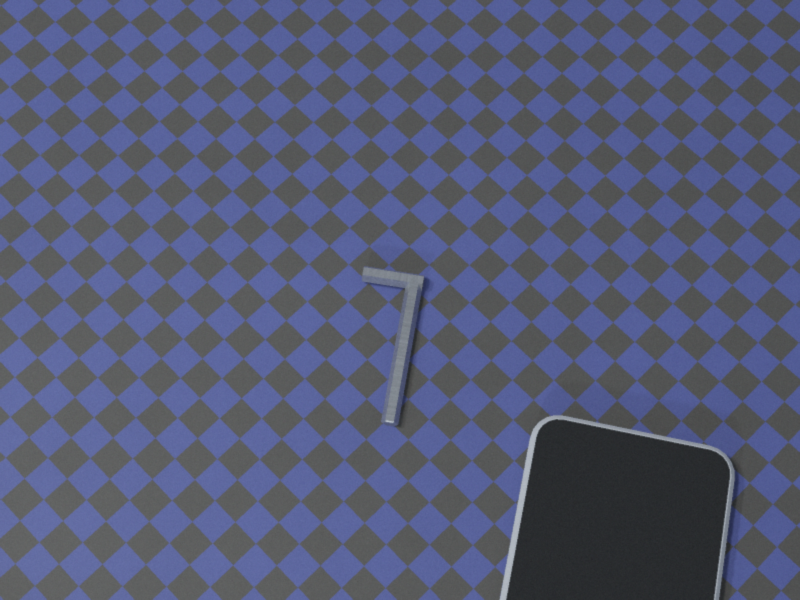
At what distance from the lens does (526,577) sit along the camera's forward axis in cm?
49.5

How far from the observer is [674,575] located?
19.49 inches

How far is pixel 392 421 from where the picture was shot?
1.702 feet

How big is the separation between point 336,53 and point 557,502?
0.693ft

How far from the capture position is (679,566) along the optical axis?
0.496m

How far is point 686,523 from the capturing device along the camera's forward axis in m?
0.502

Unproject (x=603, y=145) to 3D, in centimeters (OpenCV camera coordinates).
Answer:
(8.3, -6.3, 56.7)

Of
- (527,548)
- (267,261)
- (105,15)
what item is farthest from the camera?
(105,15)

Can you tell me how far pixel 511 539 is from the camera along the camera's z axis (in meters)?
0.501

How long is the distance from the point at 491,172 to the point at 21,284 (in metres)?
0.192

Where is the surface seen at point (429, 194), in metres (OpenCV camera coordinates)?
(0.012, -0.042, 0.559)

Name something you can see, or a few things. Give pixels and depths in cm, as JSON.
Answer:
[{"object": "hex key", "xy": [402, 336], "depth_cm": 53.1}]

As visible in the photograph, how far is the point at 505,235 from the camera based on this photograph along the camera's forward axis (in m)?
0.553

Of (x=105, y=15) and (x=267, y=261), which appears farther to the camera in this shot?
(x=105, y=15)

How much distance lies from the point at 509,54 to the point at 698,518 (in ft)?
0.684

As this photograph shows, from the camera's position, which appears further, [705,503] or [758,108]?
[758,108]

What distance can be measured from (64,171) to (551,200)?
0.648 ft

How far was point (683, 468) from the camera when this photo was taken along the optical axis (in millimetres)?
509
